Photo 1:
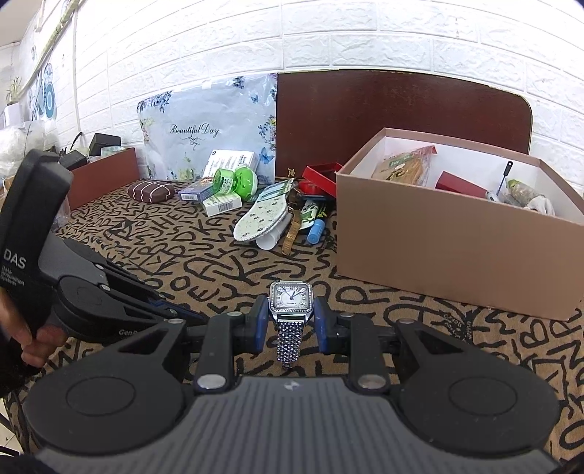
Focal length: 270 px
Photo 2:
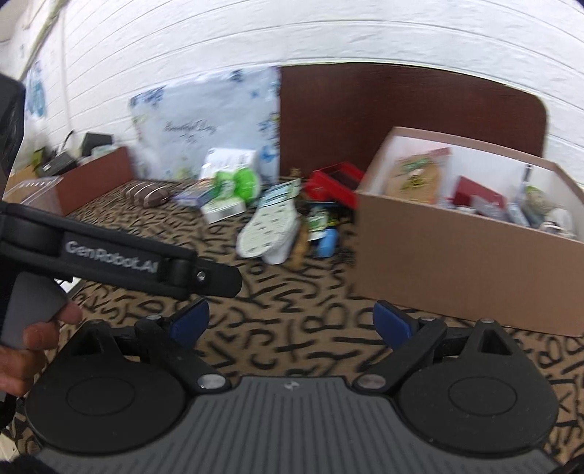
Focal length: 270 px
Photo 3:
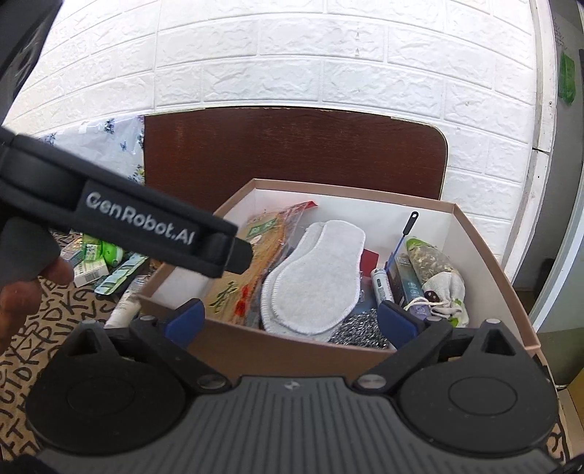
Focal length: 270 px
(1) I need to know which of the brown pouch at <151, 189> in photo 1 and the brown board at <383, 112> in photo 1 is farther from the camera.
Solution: brown pouch
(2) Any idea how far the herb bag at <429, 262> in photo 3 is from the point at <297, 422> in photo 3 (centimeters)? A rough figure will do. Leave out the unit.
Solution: 30
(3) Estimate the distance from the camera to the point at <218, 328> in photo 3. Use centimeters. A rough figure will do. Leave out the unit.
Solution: 16
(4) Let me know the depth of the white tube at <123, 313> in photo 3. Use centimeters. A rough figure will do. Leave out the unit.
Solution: 28
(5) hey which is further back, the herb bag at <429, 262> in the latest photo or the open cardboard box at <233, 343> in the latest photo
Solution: herb bag
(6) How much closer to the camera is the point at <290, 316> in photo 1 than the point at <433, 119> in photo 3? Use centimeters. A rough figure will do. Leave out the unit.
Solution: 22
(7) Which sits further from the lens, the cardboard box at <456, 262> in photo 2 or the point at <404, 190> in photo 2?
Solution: point at <404, 190> in photo 2
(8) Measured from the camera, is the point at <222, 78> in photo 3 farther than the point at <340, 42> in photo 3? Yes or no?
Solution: Yes.
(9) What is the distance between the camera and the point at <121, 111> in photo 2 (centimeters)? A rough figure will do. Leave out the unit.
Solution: 63
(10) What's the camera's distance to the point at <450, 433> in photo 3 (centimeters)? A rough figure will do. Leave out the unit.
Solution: 4
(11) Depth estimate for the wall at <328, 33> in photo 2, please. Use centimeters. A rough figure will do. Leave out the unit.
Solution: 37
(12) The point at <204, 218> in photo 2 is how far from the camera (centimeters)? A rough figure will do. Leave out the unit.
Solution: 46
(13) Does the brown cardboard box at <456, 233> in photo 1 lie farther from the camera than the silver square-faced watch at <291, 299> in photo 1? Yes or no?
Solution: Yes.
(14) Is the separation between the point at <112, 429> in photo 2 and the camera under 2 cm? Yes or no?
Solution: No.
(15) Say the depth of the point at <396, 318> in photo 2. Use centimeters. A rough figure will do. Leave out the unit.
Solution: 10
